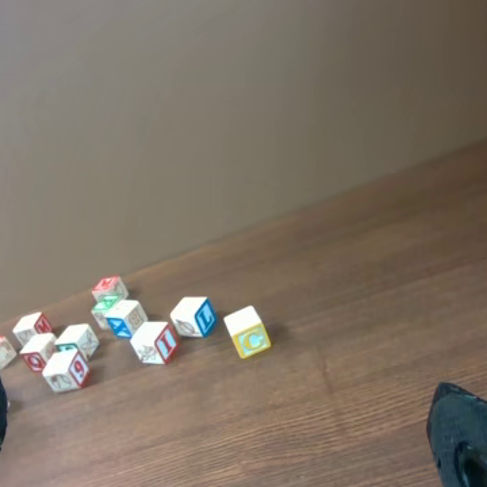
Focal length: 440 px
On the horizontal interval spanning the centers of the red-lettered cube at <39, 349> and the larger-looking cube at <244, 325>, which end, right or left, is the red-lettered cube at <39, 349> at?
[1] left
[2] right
1
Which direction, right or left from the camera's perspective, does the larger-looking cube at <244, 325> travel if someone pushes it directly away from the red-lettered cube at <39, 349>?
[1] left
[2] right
2
